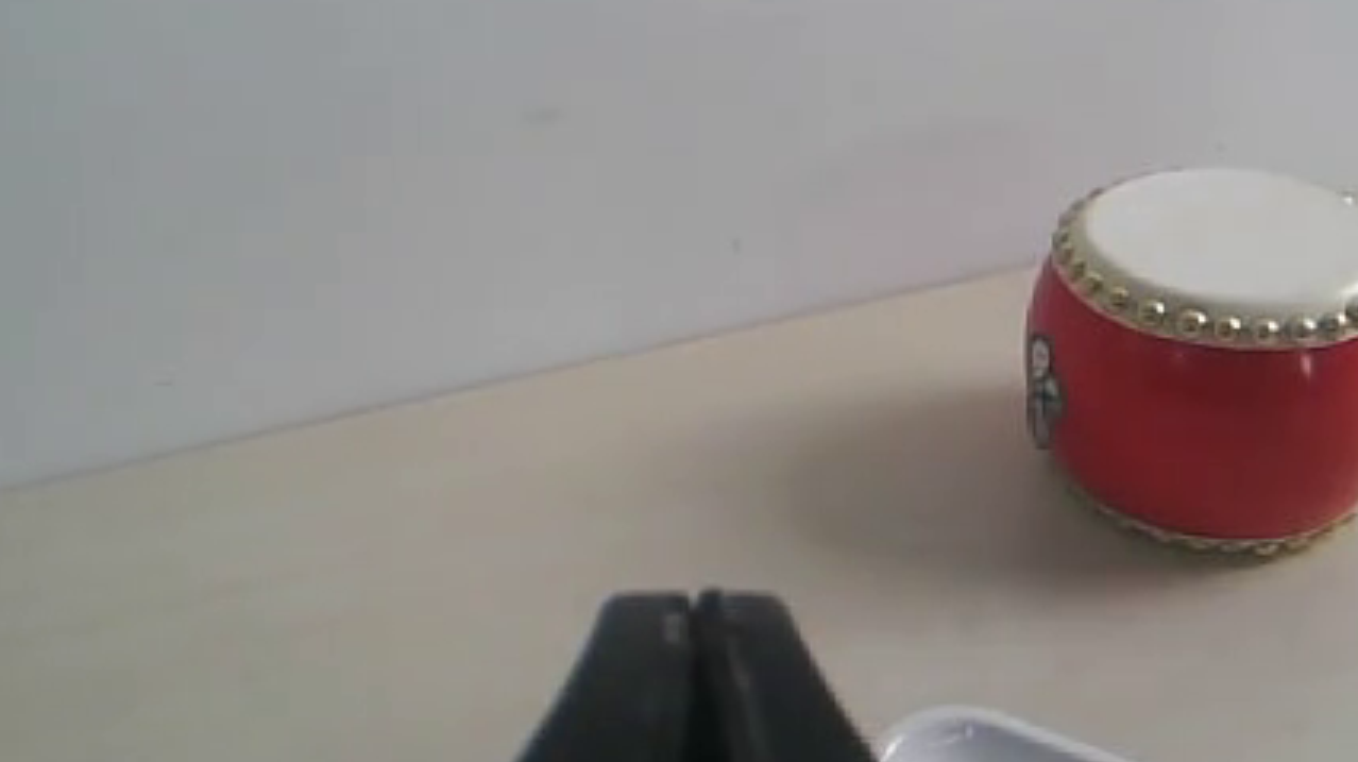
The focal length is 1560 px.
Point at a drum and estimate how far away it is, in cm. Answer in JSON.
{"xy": [1225, 314], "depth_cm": 53.4}
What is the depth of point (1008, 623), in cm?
55.6
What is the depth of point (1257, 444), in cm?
54.2
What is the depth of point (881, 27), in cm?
68.4
